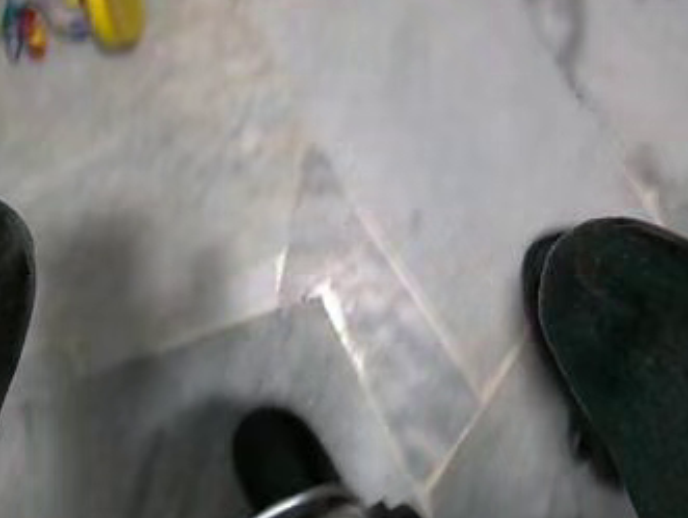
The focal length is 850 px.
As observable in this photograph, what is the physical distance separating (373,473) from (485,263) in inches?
7.09

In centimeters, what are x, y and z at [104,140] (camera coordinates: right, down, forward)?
(-18.7, -9.2, 64.0)

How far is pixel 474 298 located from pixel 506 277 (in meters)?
0.029

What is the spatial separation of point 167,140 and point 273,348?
180 mm

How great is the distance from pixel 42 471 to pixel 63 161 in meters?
0.237

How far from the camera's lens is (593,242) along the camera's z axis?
9.8cm

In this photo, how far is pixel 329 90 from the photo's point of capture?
2.164 ft

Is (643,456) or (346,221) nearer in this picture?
(643,456)

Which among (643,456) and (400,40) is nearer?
(643,456)

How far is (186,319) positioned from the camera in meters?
0.648

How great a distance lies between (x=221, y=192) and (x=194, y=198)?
0.071 feet

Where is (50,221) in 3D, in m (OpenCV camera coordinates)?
(-0.228, -0.028, 0.637)

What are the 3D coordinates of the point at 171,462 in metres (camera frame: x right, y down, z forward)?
(-0.131, 0.154, 0.645)

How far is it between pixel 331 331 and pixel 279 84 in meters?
0.196

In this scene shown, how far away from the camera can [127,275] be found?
64.4cm

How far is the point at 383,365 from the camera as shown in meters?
0.663

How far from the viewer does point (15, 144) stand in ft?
2.073

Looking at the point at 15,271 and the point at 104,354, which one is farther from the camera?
the point at 104,354

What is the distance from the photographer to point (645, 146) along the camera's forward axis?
27.24 inches

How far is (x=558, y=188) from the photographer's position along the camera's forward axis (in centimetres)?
68.0

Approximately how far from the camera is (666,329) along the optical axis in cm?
8.4
